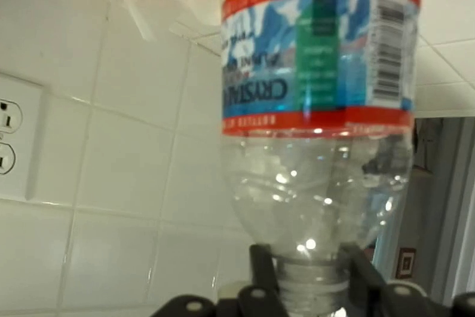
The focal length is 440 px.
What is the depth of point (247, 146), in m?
0.142
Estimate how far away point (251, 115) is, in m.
0.138
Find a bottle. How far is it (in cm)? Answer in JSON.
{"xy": [317, 57], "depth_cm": 12.7}
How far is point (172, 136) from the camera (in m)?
0.538
